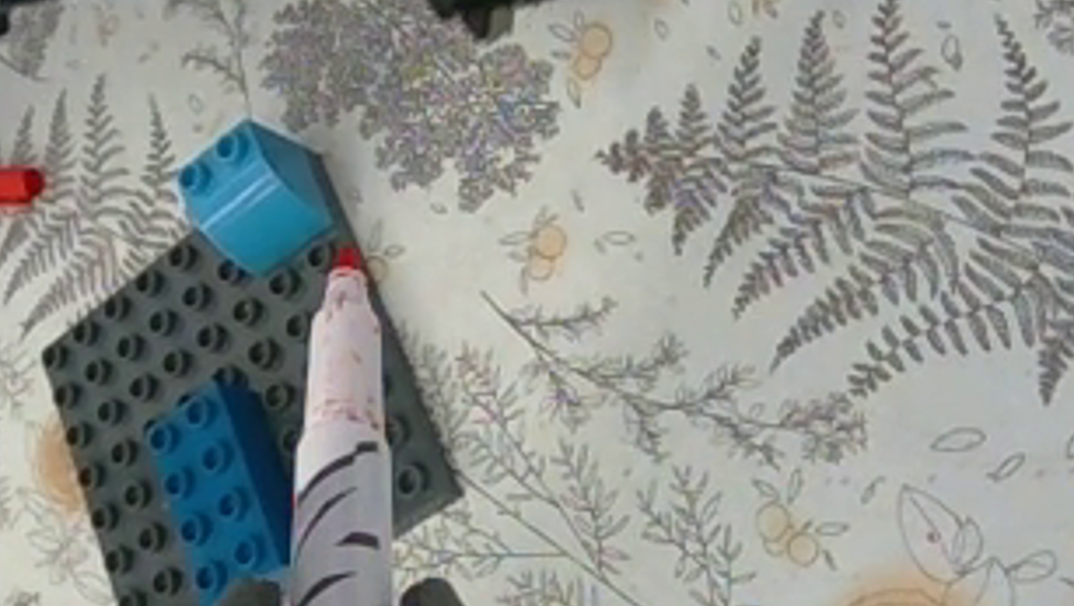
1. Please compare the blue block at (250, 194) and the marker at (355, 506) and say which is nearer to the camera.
marker
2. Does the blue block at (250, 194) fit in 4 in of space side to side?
yes
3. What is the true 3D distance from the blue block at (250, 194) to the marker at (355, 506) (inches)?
13
